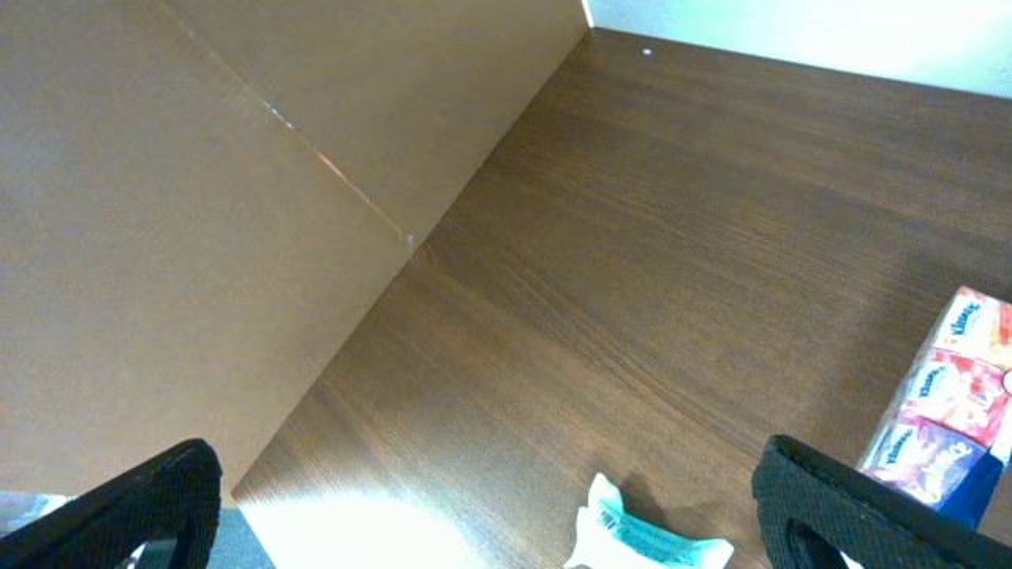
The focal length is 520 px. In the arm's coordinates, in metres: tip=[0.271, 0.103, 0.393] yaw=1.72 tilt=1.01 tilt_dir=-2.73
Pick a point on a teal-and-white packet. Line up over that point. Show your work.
Teal-and-white packet: at (620, 544)
Spot straight below the gripper: (687, 543)
Gap right in the picture ≈ -0.050 m
Gap up in the picture ≈ -0.001 m
Picture right, in the arm's axes = (cos(yaw), sin(yaw)) = (cos(1.72), sin(1.72)) = (-0.149, 0.989)
Picture up, in the arm's axes = (-sin(yaw), cos(yaw)) = (-0.989, -0.149)
Move = gap right × picture right + gap up × picture up = -0.050 × (-0.149, 0.989) + (-0.001) × (-0.989, -0.149) = (0.008, -0.049) m
Target = tip + move = (0.271, 0.103) + (0.008, -0.049) = (0.279, 0.054) m
Distance to move = √(0.008² + (-0.049)²) = 0.050 m
Lined up before the move (within 0.02 m)? 0.050 ≥ 0.02, so no
